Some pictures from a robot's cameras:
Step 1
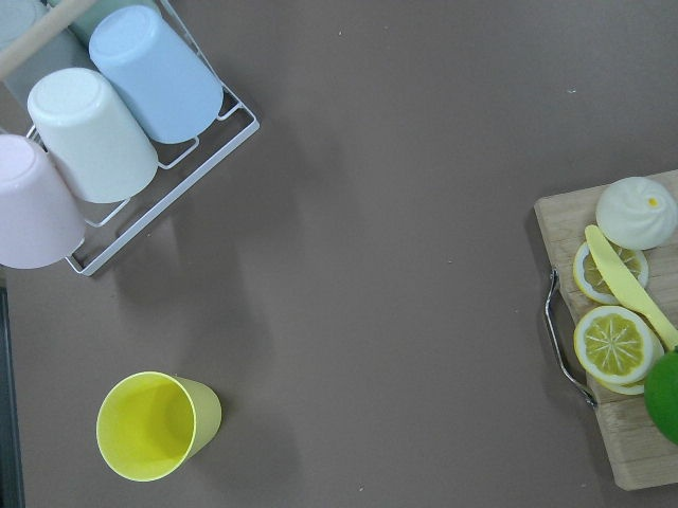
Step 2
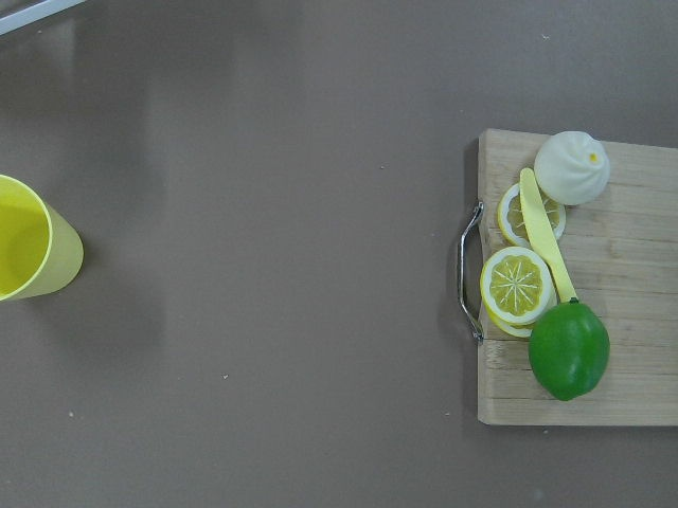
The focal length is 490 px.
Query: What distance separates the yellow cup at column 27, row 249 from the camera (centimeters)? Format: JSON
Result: {"estimate_cm": 36.3}
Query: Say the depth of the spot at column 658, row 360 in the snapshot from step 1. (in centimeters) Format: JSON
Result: {"estimate_cm": 36.4}
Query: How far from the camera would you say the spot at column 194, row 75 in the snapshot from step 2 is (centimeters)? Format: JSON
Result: {"estimate_cm": 39.9}
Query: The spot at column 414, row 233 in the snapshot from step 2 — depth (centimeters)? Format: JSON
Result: {"estimate_cm": 40.8}
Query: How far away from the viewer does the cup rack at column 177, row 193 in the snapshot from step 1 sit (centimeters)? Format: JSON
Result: {"estimate_cm": 48.6}
